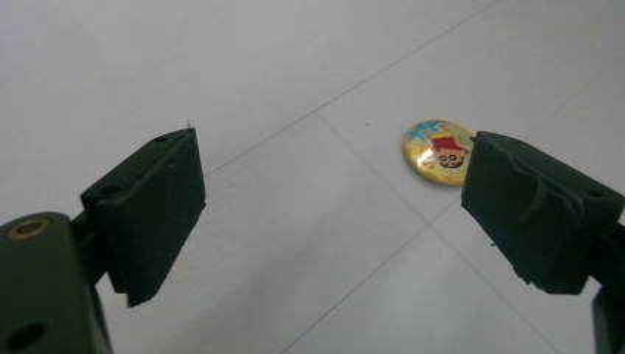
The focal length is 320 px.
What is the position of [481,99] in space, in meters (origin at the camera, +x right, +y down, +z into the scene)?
(0.107, -0.049, 0.201)

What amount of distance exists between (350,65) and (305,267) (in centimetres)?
13.8

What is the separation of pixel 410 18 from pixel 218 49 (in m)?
0.144

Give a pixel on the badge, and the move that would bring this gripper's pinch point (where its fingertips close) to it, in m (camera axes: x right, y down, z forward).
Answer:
[437,152], offset (0.063, -0.009, 0.066)

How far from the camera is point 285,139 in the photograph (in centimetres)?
18.4

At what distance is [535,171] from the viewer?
0.237 ft

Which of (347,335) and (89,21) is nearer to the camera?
(347,335)

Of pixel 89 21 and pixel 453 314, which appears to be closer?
pixel 453 314

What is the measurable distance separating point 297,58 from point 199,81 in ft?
0.218

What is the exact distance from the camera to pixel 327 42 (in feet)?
0.743

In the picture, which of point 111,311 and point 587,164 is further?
point 587,164

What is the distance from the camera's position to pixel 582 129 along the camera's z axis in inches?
7.54

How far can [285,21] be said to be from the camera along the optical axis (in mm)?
238

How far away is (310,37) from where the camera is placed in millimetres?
229

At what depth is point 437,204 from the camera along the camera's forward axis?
0.165 metres

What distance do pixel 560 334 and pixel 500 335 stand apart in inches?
1.04

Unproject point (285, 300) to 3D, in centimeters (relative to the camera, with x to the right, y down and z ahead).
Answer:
(-1.2, 5.4, 14.1)

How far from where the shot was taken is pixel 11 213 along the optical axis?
15.9 cm
